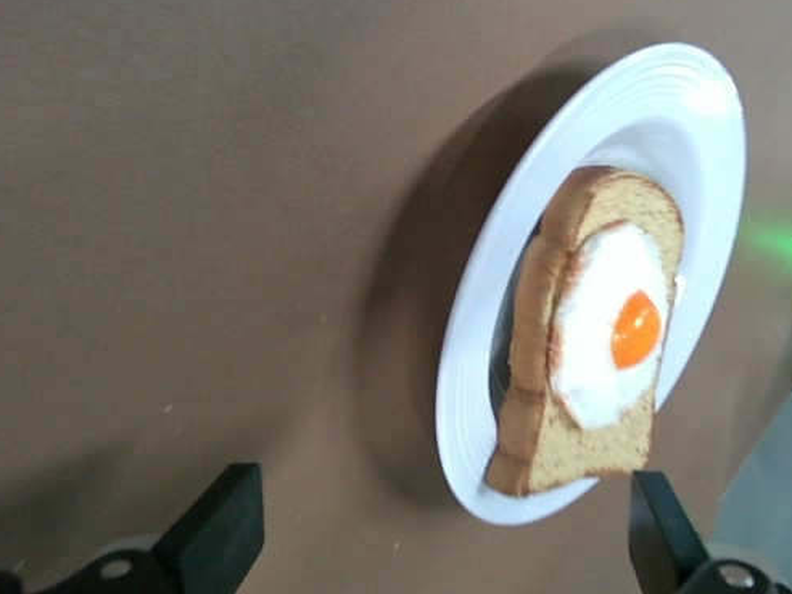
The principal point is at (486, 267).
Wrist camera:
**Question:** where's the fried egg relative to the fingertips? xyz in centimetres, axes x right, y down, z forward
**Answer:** 6.2, -4.5, 9.0

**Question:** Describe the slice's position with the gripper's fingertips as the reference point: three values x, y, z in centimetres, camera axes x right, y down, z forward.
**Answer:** 3.3, 1.1, 8.3

